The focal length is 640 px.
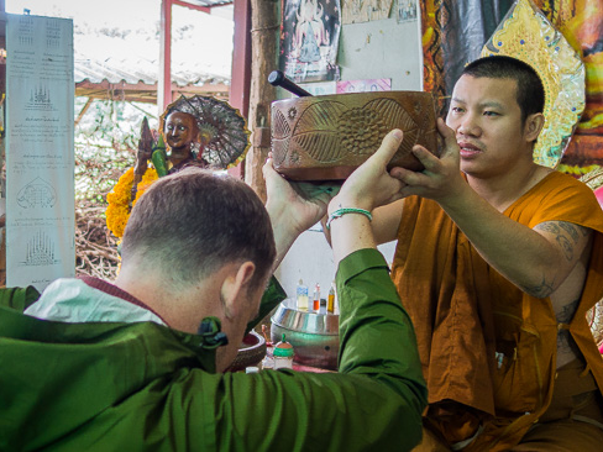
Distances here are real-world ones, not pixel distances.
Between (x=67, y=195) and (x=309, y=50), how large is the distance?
2202 millimetres

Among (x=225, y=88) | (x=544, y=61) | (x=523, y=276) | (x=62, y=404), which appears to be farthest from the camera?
(x=225, y=88)

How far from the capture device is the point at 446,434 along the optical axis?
1.73m

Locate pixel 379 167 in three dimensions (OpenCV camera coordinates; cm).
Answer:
(15, -11, 124)

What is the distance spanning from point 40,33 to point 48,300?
1.95 m

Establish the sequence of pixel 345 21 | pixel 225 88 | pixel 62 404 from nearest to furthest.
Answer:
pixel 62 404 < pixel 345 21 < pixel 225 88

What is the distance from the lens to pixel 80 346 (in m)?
0.82

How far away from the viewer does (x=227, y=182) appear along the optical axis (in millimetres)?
1077

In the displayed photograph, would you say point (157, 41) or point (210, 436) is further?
point (157, 41)

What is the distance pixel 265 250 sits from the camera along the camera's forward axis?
110cm

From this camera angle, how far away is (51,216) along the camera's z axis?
102 inches

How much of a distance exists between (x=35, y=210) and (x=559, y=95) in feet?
7.64

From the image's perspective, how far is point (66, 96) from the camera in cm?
258

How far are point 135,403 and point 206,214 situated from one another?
0.31 meters

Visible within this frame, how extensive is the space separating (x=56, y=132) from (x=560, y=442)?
210 centimetres

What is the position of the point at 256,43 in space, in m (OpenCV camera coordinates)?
(-0.31, -1.27, 4.45)

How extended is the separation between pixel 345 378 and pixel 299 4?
12.3 ft

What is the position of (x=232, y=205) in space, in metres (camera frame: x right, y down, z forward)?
(-0.11, -0.03, 1.04)

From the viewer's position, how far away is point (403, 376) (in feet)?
3.29

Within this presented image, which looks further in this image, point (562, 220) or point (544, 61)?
point (544, 61)

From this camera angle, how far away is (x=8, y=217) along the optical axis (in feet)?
8.25

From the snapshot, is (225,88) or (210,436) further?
(225,88)

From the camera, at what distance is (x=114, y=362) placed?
0.82 meters
